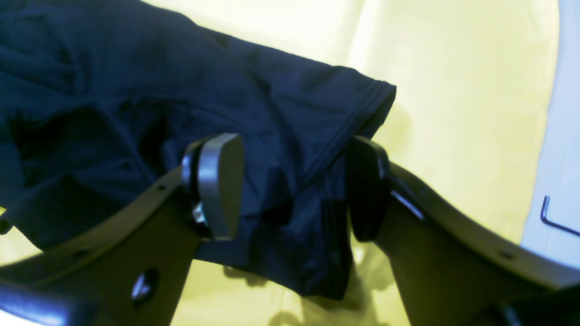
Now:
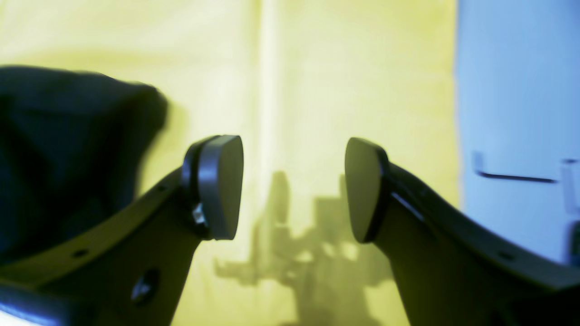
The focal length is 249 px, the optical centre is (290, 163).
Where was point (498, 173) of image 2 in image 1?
[564, 224]
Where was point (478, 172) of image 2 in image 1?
[542, 217]
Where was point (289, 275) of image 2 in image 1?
hidden
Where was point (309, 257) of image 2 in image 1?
hidden
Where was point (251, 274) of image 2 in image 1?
hidden
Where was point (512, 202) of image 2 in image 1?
[571, 258]
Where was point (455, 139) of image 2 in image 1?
[528, 177]
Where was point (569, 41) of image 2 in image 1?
out of view
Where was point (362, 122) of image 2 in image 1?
[433, 136]
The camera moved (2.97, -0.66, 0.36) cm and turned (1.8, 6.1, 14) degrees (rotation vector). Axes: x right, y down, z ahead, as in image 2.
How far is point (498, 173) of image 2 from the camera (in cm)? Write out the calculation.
Match in image 1: (564, 224)
Lens distortion: too large to triangulate
Depth by eye: about 26.1 cm
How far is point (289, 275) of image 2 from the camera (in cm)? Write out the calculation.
Match in image 1: hidden, so can't triangulate
Depth by eye: about 22.1 cm
